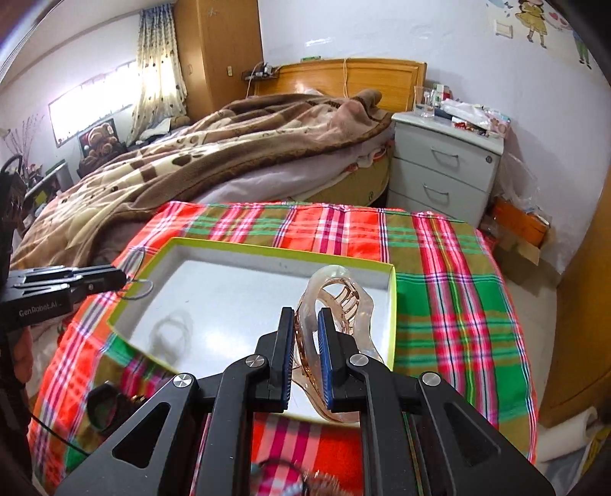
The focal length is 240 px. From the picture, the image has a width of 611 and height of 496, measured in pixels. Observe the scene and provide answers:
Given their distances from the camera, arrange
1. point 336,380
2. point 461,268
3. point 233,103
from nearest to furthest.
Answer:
point 336,380 < point 461,268 < point 233,103

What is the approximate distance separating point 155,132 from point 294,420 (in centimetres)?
245.2

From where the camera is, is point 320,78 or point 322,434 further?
point 320,78

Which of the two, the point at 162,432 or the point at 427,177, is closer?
the point at 162,432

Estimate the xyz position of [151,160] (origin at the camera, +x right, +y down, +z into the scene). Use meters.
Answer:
(-0.663, -0.417, 0.807)

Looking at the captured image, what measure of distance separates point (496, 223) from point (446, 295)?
33.02 inches

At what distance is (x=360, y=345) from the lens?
111 mm

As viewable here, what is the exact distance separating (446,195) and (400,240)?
1.875ft

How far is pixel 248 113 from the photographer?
1.080m

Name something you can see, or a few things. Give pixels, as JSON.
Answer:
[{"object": "black ring", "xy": [105, 406]}]

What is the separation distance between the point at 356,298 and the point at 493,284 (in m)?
0.221

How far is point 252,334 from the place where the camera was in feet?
0.677

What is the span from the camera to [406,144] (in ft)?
2.279

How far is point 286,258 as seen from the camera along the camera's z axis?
0.247 meters

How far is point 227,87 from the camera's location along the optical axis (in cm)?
148.5

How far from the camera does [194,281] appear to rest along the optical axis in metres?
0.260

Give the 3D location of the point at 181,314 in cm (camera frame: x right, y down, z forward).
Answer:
(-13.3, 6.3, 22.6)

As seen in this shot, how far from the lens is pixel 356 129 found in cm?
68.5
